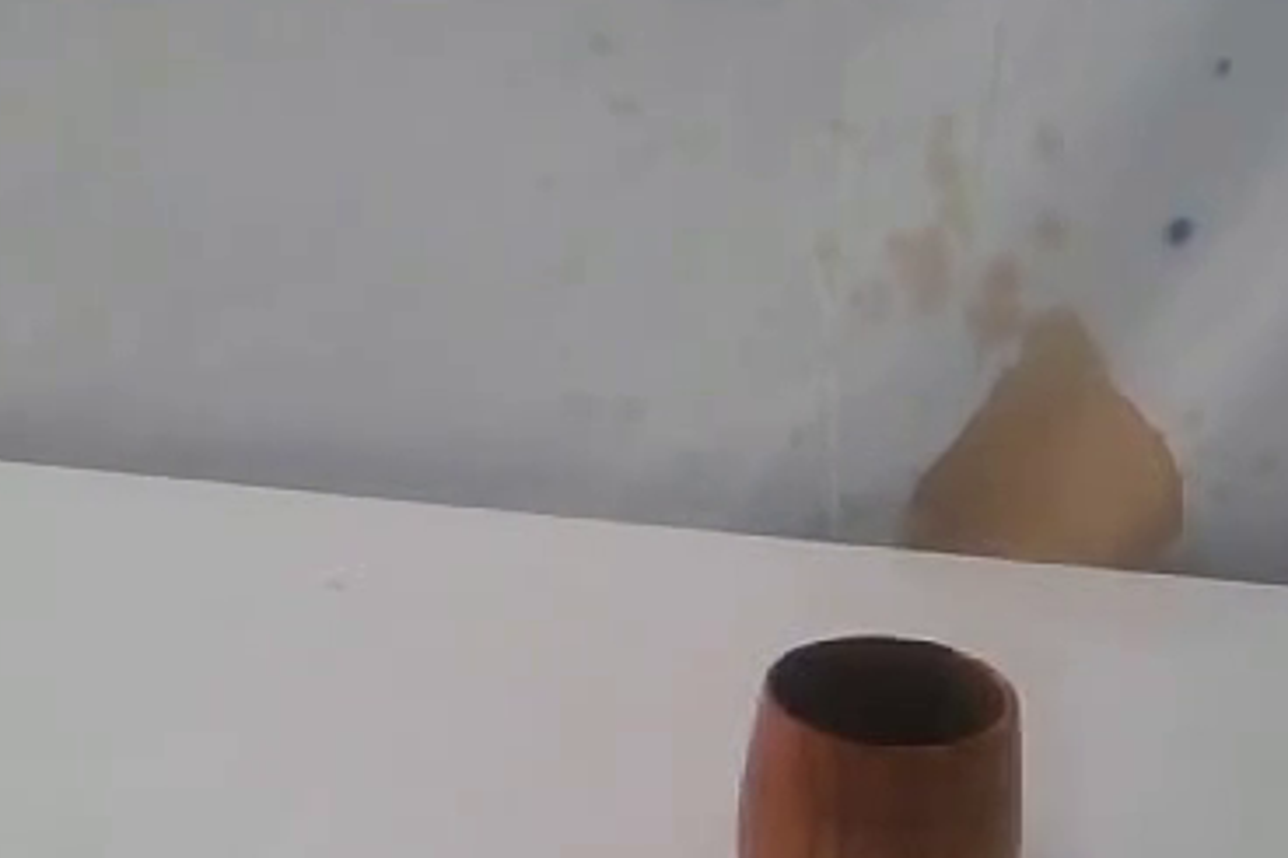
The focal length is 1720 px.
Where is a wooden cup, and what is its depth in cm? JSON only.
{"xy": [880, 810], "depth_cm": 42.4}
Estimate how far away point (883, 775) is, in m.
0.421
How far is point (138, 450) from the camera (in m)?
0.818
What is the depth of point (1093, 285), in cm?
71.1
